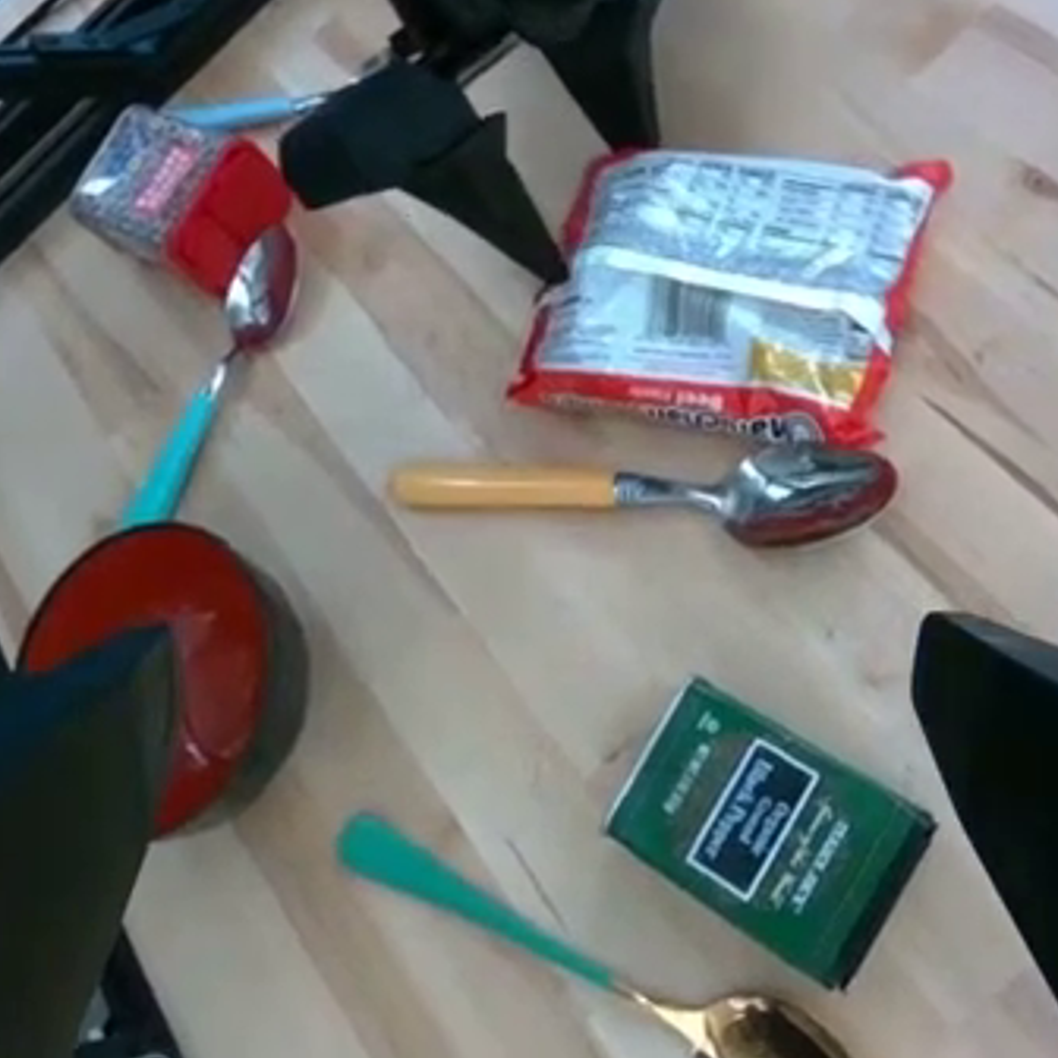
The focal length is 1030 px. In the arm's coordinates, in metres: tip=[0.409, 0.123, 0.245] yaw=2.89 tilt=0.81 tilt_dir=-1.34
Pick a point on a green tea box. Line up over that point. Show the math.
Green tea box: pixel (773, 832)
Spot straight below the gripper: (849, 791)
Error right in the image ≈ -0.022 m
Error up in the image ≈ -0.011 m
Image right, in the arm's axes = (cos(yaw), sin(yaw)) = (cos(2.89), sin(2.89)) = (-0.969, 0.249)
Image up, in the arm's axes = (-sin(yaw), cos(yaw)) = (-0.249, -0.969)
Move = error right · image right + error up · image up = -0.022 · (-0.969, 0.249) + (-0.011) · (-0.249, -0.969) = (0.024, 0.005) m
Target = tip + move = (0.409, 0.123) + (0.024, 0.005) = (0.433, 0.128) m
Length of the move = √(0.024² + 0.005²) = 0.025 m
Already lined up (within 0.02 m)? 0.025 ≥ 0.02, so no
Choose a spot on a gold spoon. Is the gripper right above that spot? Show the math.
Gold spoon: pixel (750, 1031)
Spot straight below the gripper: (849, 791)
Error right in the image ≈ -0.037 m
Error up in the image ≈ -0.066 m
Image right, in the arm's axes = (cos(yaw), sin(yaw)) = (cos(2.89), sin(2.89)) = (-0.969, 0.249)
Image up, in the arm's axes = (-sin(yaw), cos(yaw)) = (-0.249, -0.969)
Move = error right · image right + error up · image up = -0.037 · (-0.969, 0.249) + (-0.066) · (-0.249, -0.969) = (0.052, 0.055) m
Target = tip + move = (0.409, 0.123) + (0.052, 0.055) = (0.461, 0.178) m
Length of the move = √(0.052² + 0.055²) = 0.076 m
Lined up (within 0.02 m)? 0.076 ≥ 0.02, so no
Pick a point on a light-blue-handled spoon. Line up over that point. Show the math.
Light-blue-handled spoon: pixel (269, 269)
Spot straight below the gripper: (849, 791)
Error right in the image ≈ -0.224 m
Error up in the image ≈ 0.234 m
Image right, in the arm's axes = (cos(yaw), sin(yaw)) = (cos(2.89), sin(2.89)) = (-0.969, 0.249)
Image up, in the arm's axes = (-sin(yaw), cos(yaw)) = (-0.249, -0.969)
Move = error right · image right + error up · image up = -0.224 · (-0.969, 0.249) + 0.234 · (-0.249, -0.969) = (0.159, -0.283) m
Target = tip + move = (0.409, 0.123) + (0.159, -0.283) = (0.568, -0.160) m
Length of the move = √(0.159² + (-0.283)²) = 0.325 m
Already lined up (within 0.02 m)? 0.325 ≥ 0.02, so no
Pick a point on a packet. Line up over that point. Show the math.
Packet: pixel (716, 322)
Spot straight below the gripper: (849, 791)
Error right in the image ≈ -0.025 m
Error up in the image ≈ 0.155 m
Image right, in the arm's axes = (cos(yaw), sin(yaw)) = (cos(2.89), sin(2.89)) = (-0.969, 0.249)
Image up, in the arm's axes = (-sin(yaw), cos(yaw)) = (-0.249, -0.969)
Move = error right · image right + error up · image up = -0.025 · (-0.969, 0.249) + 0.155 · (-0.249, -0.969) = (-0.014, -0.156) m
Target = tip + move = (0.409, 0.123) + (-0.014, -0.156) = (0.395, -0.033) m
Length of the move = √((-0.014)² + (-0.156)²) = 0.157 m
Already lined up (within 0.02 m)? 0.157 ≥ 0.02, so no
